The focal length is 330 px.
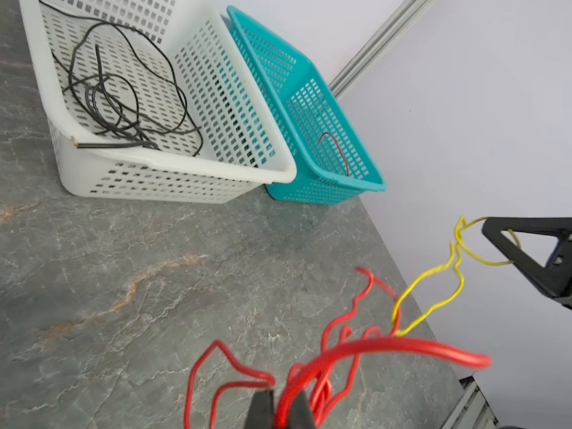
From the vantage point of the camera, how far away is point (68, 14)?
1.362 feet

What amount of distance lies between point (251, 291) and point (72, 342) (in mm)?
195

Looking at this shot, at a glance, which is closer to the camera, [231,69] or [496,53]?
[231,69]

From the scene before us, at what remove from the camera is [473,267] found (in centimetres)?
71.3

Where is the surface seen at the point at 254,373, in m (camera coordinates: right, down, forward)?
(-0.032, 0.149, 0.322)

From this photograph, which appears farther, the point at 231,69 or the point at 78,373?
the point at 231,69

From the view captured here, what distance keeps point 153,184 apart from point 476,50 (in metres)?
0.740

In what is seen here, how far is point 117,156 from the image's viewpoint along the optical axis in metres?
0.225

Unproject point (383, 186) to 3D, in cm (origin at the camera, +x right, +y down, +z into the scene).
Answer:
(17.8, -4.8, 61.5)

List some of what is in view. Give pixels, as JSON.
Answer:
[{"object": "red cable", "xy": [395, 345]}]

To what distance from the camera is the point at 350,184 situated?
20.06 inches

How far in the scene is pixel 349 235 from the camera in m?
0.656

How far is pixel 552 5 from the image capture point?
2.151ft

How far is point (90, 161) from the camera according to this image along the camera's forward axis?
245mm

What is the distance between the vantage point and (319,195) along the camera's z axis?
22.54 inches

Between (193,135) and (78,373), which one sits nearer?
(78,373)

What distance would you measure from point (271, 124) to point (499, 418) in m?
0.714
